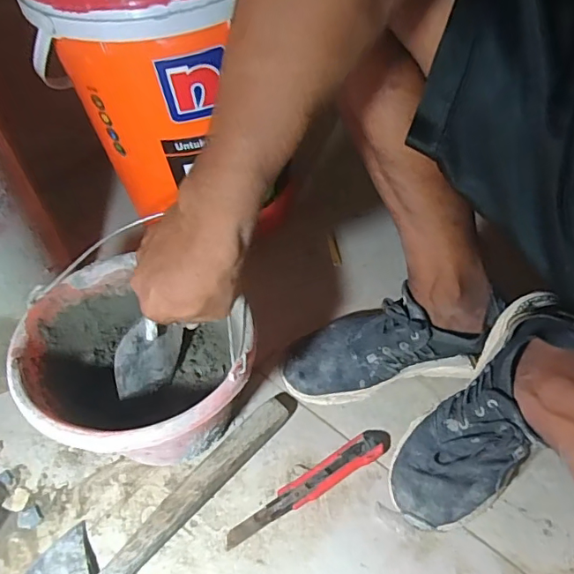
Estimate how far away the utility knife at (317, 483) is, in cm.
58.1
